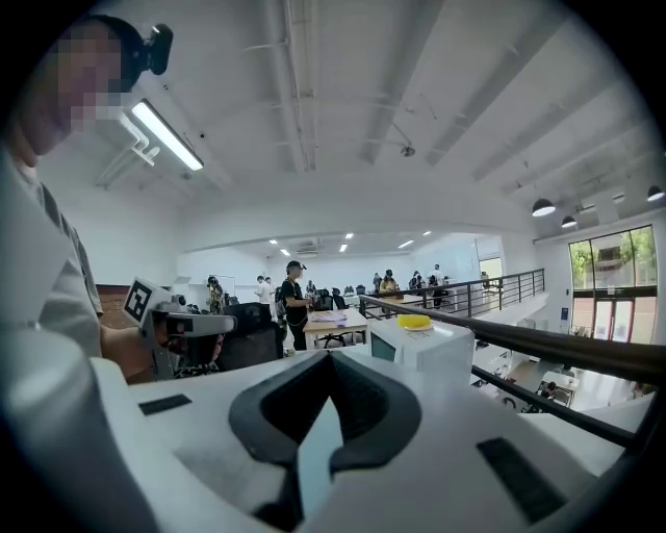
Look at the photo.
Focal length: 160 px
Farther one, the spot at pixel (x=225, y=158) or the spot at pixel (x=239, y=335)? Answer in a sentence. In this photo, of the spot at pixel (x=225, y=158) and the spot at pixel (x=239, y=335), the more distant one is the spot at pixel (x=225, y=158).
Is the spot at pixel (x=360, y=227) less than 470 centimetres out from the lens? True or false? true
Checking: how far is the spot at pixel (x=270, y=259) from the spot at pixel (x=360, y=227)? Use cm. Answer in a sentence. The 3D distance between the spot at pixel (x=270, y=259) and the spot at pixel (x=360, y=227) comes to 372 centimetres.
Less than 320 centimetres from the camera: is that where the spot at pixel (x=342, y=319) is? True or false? true
